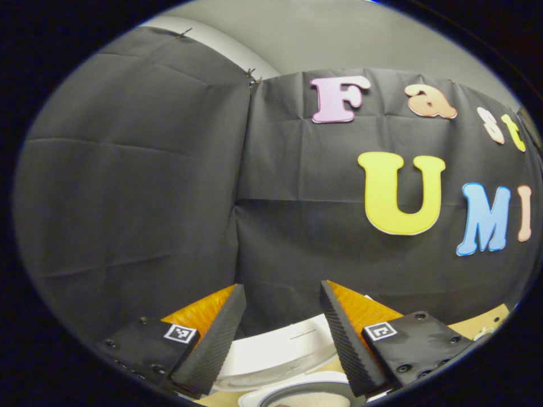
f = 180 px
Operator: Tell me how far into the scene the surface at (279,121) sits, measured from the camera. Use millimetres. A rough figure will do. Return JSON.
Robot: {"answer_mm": 712}
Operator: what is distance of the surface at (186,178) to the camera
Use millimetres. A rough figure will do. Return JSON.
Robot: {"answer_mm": 589}
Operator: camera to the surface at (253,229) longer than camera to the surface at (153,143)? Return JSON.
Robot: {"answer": true}
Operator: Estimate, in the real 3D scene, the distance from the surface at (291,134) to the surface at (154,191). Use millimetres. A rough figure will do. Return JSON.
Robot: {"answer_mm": 566}
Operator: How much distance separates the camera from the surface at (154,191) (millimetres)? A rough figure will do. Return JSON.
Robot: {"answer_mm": 494}
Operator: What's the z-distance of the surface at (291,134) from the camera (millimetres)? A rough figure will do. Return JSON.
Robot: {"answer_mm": 681}
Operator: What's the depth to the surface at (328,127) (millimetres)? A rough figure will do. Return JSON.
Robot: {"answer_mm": 598}
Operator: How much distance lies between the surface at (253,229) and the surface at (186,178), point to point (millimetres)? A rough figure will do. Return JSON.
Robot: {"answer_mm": 348}
